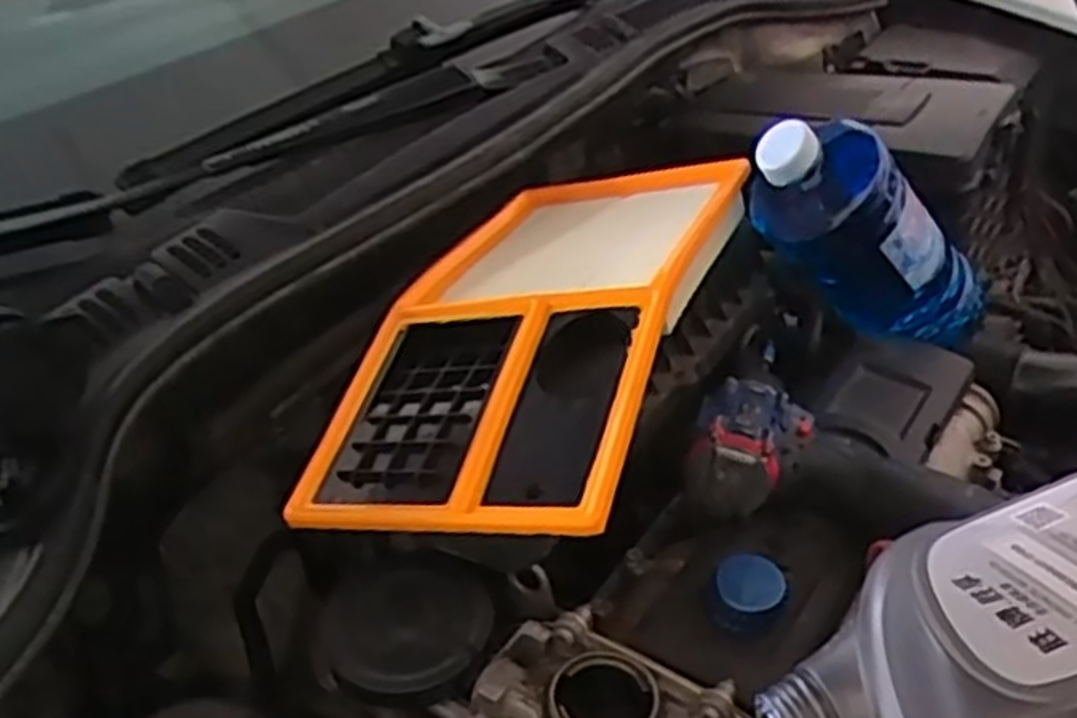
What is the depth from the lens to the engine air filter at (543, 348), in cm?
61.2
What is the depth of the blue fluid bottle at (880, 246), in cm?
72.0
